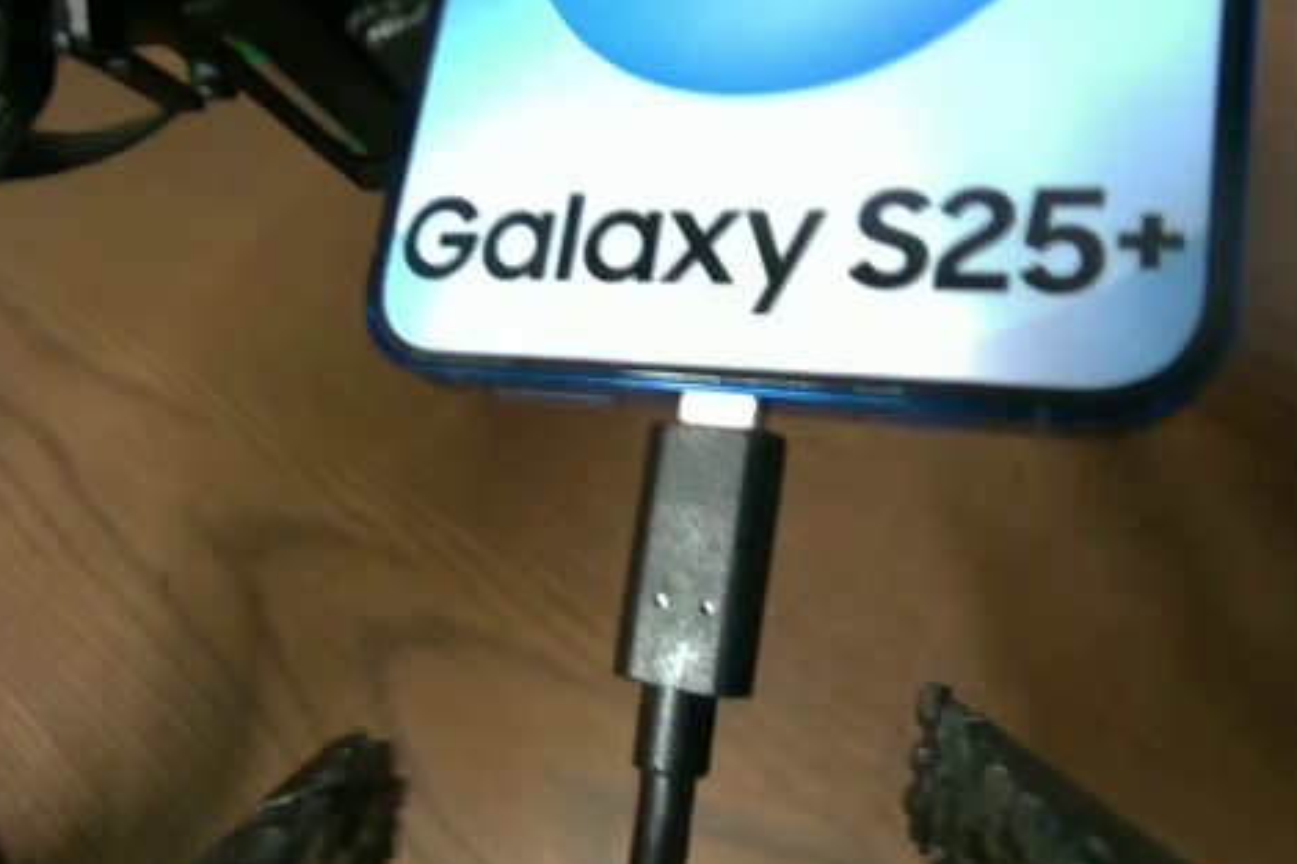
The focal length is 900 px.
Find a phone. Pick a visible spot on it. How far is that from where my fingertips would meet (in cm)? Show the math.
Where the fingertips would meet: at (621, 797), depth ~ 9.5 cm
Phone: at (843, 191), depth ~ 7.6 cm
Forward = object depth - fingertip depth = 7.6 - 9.5 = -1.9 cm
Right of the fingertips ~ 1.9 cm
Down from the fingertips ~ -5.9 cm
Total distance = sqrt(forward**2 + right**2 + down**2) = sqrt((-1.9)**2 + 1.9**2 + (-5.9)**2) = 6.5 cm
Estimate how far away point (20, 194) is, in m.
0.577
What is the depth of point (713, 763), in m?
0.306
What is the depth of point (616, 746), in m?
0.318
